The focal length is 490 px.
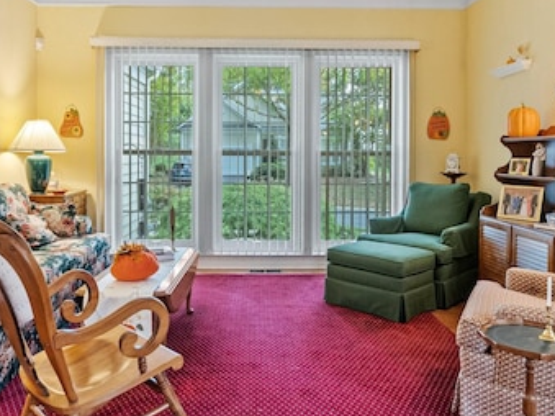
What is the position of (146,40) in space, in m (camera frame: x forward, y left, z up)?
(4.64, 1.27, 1.62)

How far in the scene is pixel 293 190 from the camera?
496 cm

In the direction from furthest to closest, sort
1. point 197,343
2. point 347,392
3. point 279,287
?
point 279,287 → point 197,343 → point 347,392

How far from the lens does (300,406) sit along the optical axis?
2450 millimetres

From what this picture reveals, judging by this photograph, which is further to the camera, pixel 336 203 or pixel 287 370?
pixel 336 203

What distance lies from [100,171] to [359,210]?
2.62 m

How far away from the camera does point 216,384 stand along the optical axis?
2.65m

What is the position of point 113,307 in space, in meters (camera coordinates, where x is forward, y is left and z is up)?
(2.61, 0.86, -0.52)

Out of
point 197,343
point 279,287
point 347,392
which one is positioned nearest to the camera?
point 347,392

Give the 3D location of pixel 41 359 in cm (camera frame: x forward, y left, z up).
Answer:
(200, 95, -61)

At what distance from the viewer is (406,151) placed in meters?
4.95

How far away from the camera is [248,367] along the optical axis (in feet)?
9.38

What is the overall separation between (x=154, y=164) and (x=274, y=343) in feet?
8.01

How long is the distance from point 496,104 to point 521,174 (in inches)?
41.7

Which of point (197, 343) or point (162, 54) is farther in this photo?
point (162, 54)

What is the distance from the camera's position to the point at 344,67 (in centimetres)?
486

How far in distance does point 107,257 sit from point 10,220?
0.82 metres

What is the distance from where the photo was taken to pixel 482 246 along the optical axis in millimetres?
3808

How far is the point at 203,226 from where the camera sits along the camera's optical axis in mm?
4906

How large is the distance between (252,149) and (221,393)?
2.81m

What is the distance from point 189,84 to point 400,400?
137 inches

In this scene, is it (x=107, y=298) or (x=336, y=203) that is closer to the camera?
(x=107, y=298)

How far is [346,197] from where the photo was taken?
5.01 m
